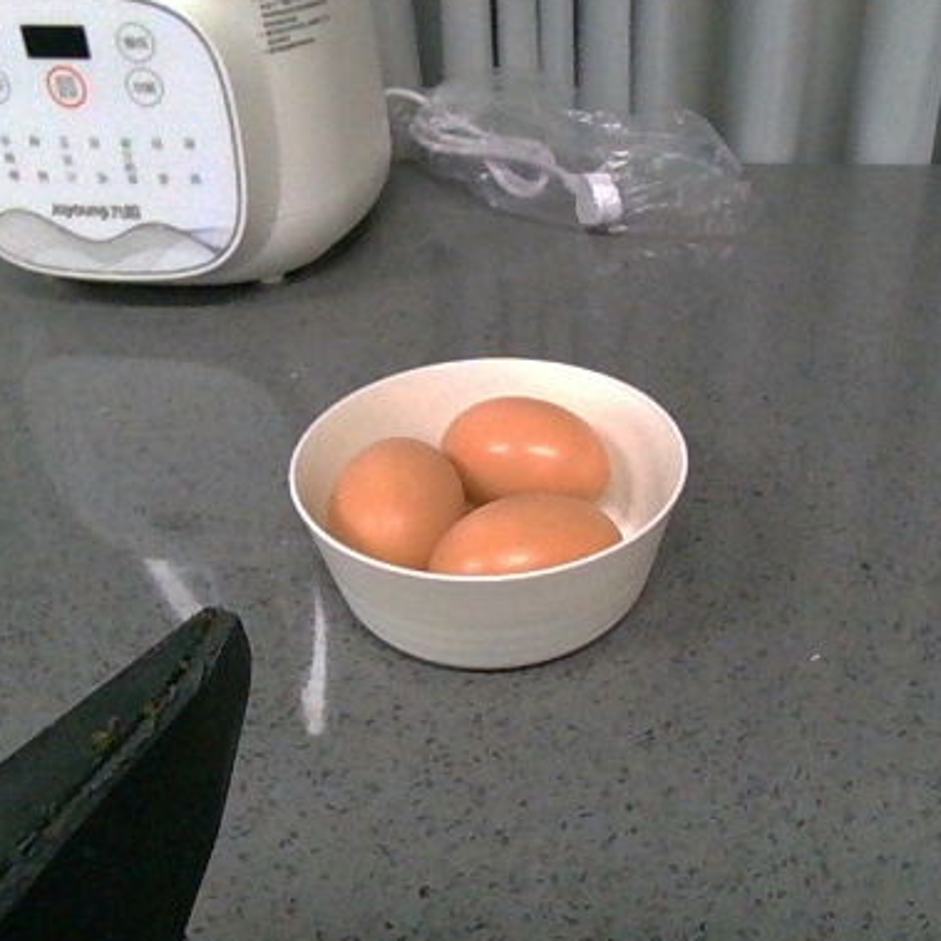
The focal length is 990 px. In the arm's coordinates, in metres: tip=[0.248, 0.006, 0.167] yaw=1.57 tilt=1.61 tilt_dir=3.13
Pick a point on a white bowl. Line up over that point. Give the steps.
White bowl: pixel (525, 619)
Going straight down, the gripper lands: below the picture
Gap right in the picture ≈ -0.017 m
Gap up in the picture ≈ 0.128 m
Picture right, in the arm's axes = (cos(yaw), sin(yaw)) = (cos(1.57), sin(1.57)) = (0.001, 1.000)
Picture up, in the arm's axes = (-sin(yaw), cos(yaw)) = (-1.000, 0.001)
Move = gap right · picture right + gap up · picture up = -0.017 · (0.001, 1.000) + 0.128 · (-1.000, 0.001) = (-0.128, -0.017) m
Goal = tip + move = (0.248, 0.006) + (-0.128, -0.017) = (0.120, -0.011) m
Distance to move = √((-0.128)² + (-0.017)²) = 0.129 m
Already lined up (within 0.02 m)? 0.129 ≥ 0.02, so no
